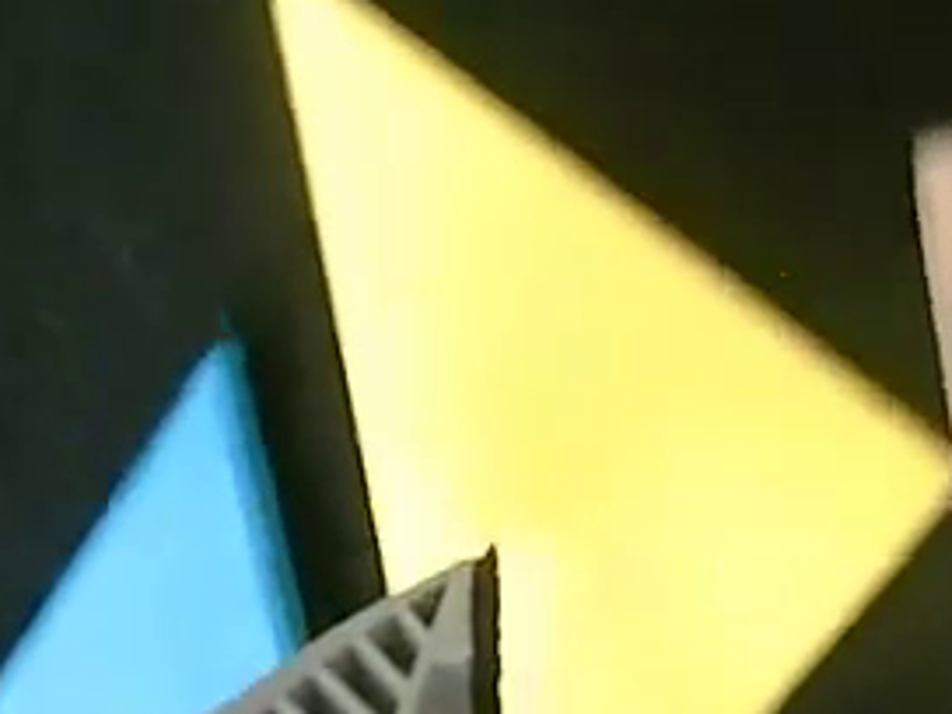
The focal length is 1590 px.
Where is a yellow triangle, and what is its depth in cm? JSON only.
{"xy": [547, 460], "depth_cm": 13.6}
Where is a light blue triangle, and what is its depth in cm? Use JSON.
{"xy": [141, 603], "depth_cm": 13.9}
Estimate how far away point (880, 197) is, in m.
0.131
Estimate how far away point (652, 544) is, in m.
0.138
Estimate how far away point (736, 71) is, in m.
0.128
